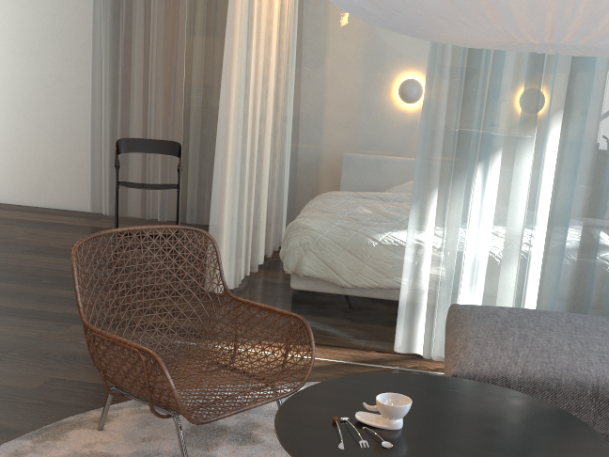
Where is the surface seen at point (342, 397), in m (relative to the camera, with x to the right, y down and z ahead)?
(0.10, 0.46, 2.24)

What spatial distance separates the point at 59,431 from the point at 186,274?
2.52 ft

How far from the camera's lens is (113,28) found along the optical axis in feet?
22.7

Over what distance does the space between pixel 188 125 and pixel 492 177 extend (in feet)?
4.64

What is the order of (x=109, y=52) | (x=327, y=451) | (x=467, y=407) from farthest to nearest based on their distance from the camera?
(x=109, y=52)
(x=467, y=407)
(x=327, y=451)

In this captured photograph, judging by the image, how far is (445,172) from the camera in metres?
3.75

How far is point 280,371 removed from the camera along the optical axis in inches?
121

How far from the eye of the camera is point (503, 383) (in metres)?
2.69

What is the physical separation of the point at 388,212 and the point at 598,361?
1.29 metres

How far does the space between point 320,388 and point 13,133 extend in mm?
6078

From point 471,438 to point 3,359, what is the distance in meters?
2.42

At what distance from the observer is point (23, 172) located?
765cm

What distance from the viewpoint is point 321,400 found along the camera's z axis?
221cm

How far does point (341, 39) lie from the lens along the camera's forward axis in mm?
3735

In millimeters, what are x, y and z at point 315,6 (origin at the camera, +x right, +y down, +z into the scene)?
(49, -969, 3733)

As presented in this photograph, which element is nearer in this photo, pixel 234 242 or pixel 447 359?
pixel 447 359

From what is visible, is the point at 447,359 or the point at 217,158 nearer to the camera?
the point at 447,359

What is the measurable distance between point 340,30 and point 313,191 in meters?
0.72

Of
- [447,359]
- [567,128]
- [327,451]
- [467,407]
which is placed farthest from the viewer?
[567,128]

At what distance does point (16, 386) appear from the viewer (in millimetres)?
3399

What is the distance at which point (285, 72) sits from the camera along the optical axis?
380 centimetres

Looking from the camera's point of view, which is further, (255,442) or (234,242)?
(234,242)

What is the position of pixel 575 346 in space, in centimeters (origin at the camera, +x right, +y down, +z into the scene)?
(98, 43, 297)
